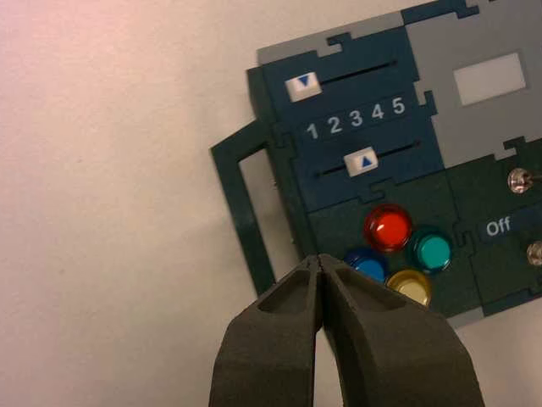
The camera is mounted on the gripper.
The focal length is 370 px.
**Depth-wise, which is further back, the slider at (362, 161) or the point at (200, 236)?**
the point at (200, 236)

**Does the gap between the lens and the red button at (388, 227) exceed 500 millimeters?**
no

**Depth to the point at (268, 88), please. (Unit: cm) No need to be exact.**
~23 centimeters

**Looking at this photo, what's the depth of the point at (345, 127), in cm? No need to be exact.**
~24 centimeters

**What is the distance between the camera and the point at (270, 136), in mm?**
~236 millimeters

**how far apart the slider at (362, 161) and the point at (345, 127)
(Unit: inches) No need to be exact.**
~1 inch

